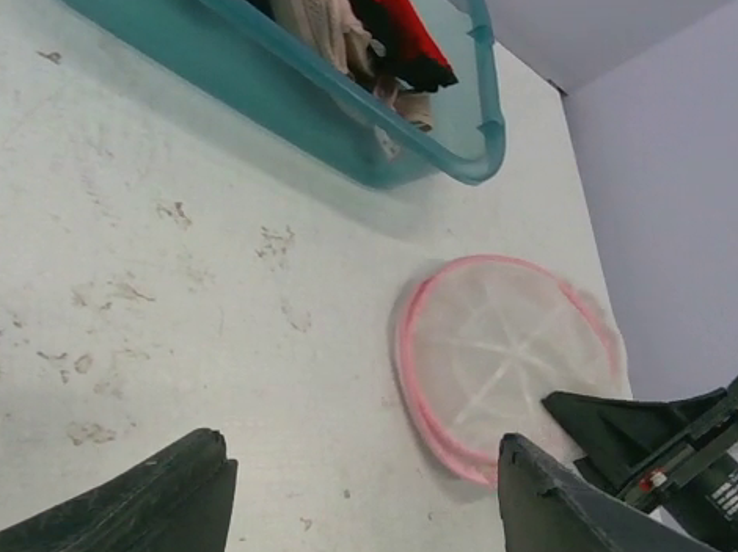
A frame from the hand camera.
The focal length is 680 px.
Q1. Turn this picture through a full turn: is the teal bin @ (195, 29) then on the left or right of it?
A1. left

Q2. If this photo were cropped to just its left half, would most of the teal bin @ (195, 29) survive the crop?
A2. yes

